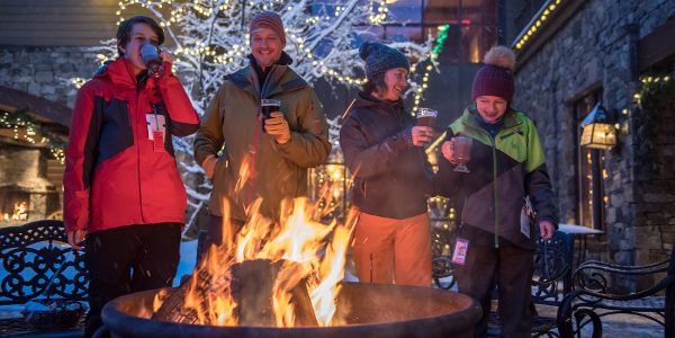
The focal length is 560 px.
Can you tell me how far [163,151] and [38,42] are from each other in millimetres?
10470

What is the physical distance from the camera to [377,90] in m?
3.83

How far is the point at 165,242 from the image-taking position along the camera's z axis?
3104mm

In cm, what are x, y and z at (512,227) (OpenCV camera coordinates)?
(104, 34, 335)

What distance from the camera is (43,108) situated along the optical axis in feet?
38.3

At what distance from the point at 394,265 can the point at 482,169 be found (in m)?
0.82

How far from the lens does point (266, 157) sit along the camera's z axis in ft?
10.4

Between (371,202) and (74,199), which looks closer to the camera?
(74,199)

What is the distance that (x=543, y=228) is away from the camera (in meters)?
3.33

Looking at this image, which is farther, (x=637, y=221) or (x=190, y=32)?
(x=190, y=32)

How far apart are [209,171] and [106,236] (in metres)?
0.65

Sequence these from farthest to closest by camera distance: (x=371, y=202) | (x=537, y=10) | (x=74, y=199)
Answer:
(x=537, y=10) > (x=371, y=202) > (x=74, y=199)

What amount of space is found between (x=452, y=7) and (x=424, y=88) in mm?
2786

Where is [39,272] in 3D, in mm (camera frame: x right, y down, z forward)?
(-2051, 710, 3883)

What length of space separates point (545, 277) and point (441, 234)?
140 cm

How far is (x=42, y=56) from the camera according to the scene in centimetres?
1177

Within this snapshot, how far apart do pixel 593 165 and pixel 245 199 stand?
27.3 ft

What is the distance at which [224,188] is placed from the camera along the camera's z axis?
3.17 m

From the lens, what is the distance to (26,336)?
9.65 ft

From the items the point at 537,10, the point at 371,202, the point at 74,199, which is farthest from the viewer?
the point at 537,10

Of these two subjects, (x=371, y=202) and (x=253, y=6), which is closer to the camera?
(x=371, y=202)

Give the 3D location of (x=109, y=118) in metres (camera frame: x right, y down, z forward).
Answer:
(-1.24, -0.27, 3.07)

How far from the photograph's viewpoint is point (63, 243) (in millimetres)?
4301
